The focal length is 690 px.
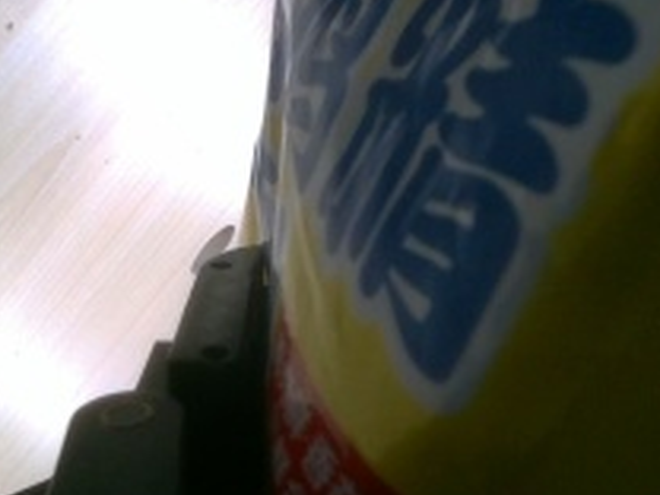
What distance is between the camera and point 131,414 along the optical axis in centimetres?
7.9

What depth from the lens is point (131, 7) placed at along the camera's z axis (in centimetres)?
26.0

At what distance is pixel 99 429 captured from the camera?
0.076m

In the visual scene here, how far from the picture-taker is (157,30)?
278mm

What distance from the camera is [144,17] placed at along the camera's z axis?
0.268 meters

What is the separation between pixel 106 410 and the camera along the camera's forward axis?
7.9cm

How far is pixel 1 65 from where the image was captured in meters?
0.230

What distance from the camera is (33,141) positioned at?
261 millimetres

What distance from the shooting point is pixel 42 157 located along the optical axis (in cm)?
26.8

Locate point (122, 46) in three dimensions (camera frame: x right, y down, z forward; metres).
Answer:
(-0.082, -0.079, 0.268)
